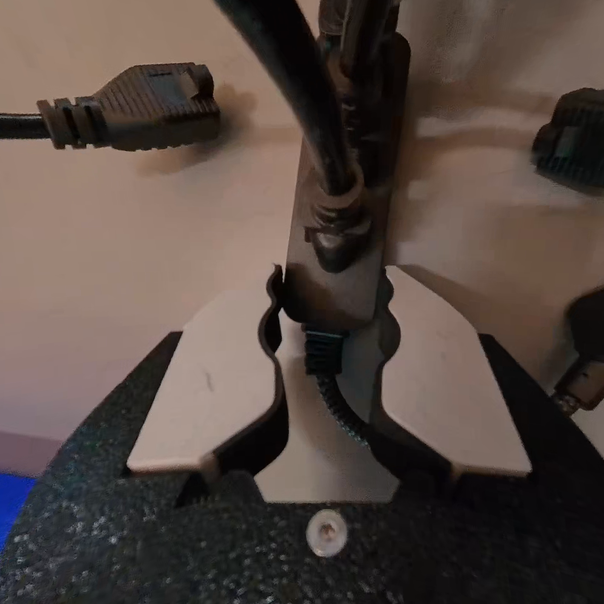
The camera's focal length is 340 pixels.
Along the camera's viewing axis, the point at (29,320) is 201 mm out.
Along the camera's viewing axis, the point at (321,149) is 72 mm out.
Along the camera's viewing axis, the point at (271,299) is 105 mm out.
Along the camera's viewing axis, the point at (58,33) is 192 mm out.
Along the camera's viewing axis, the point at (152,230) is 183 mm out.
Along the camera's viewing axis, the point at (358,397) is 161 mm out.
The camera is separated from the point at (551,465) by 58 mm.
